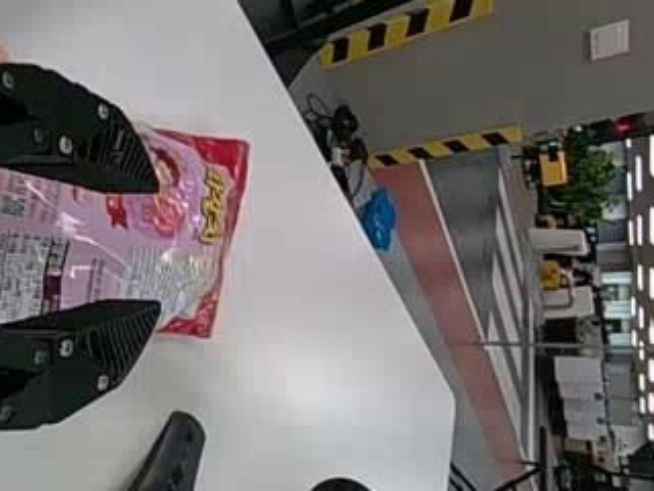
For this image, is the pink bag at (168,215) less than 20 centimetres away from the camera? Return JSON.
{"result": false}

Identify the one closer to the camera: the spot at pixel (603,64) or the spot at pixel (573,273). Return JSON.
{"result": "spot at pixel (603,64)"}

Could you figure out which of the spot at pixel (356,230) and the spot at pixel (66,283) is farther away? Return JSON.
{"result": "spot at pixel (356,230)"}

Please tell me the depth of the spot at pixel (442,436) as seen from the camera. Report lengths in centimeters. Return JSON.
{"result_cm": 102.8}

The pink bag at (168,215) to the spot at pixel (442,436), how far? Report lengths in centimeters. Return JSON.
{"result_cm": 93.0}

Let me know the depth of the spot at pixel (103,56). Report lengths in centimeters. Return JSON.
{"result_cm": 33.8}

